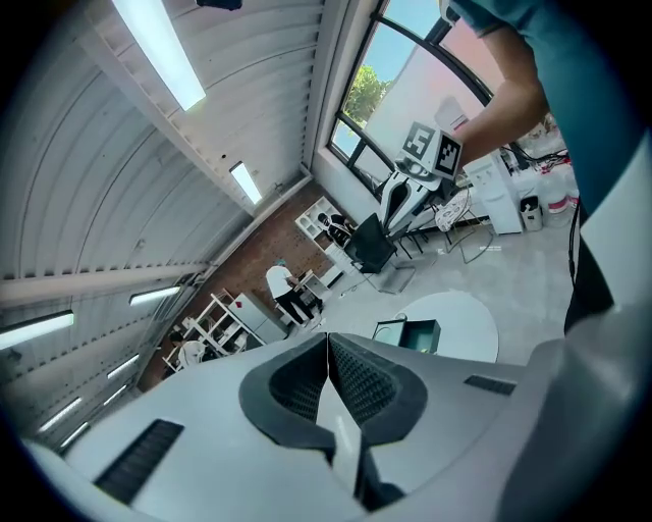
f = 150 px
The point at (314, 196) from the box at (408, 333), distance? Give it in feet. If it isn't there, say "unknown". 15.8 feet.
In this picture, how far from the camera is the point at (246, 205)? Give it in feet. 11.1 feet.
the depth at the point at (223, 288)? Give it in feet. 13.8 feet.
